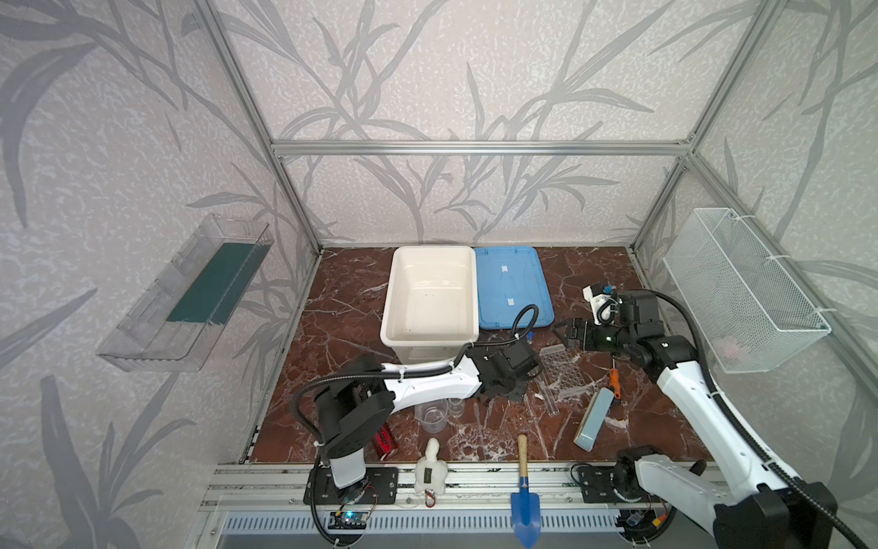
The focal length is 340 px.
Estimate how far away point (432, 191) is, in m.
1.106
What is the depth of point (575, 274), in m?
1.160
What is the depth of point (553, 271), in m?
1.175
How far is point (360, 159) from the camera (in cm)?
101.4
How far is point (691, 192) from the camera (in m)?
1.004
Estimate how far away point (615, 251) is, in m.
1.225
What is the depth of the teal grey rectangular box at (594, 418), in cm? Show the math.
Edge pixels: (582, 450), (607, 387)
Physical span ≈ 16.0 cm
Span in the image = √((607 - 582)² + (450 - 387)²) = 68 px
Distance = focal length · physical span / span in the image = 340 · 16.0 / 68 = 80.0 cm
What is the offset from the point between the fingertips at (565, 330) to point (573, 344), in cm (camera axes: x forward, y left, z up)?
-9.0, 1.2, -1.5
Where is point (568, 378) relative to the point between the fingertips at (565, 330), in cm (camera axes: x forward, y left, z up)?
8.7, -3.3, -14.1
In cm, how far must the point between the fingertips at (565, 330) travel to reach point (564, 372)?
17.2
